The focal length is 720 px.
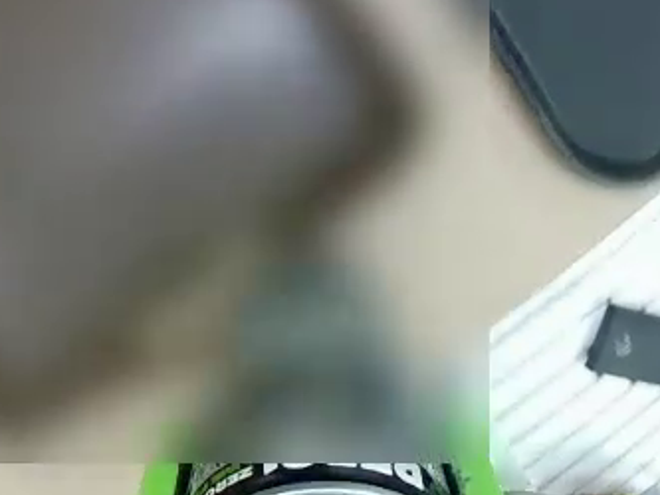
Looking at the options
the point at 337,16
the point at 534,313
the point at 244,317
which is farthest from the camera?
the point at 534,313

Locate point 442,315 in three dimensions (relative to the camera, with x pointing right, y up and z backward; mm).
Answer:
(61, -37, -386)

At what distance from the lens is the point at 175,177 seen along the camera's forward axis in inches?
13.51

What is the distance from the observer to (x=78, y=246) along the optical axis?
345 millimetres

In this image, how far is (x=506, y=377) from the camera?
573mm

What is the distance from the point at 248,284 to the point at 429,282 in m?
0.10

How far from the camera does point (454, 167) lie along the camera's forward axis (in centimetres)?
36.4

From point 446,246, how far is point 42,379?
0.23 metres

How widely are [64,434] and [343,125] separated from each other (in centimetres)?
22.6

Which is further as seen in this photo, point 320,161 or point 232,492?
point 320,161

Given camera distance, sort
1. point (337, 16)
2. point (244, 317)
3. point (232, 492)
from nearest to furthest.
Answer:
point (232, 492)
point (337, 16)
point (244, 317)

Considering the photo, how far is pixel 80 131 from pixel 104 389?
138mm

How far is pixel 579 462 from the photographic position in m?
0.60

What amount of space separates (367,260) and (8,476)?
24.2cm

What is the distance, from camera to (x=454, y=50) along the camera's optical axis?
347 mm

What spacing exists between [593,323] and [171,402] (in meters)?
0.36

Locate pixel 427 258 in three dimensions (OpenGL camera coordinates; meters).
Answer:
(0.051, -0.006, -0.376)

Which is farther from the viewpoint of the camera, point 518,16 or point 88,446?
point 88,446

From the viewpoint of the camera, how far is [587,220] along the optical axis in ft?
1.25

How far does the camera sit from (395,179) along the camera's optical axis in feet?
1.18

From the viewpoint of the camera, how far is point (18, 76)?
318 millimetres

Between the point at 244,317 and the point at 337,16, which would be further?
the point at 244,317

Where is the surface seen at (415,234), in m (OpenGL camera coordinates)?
(0.044, 0.007, -0.371)
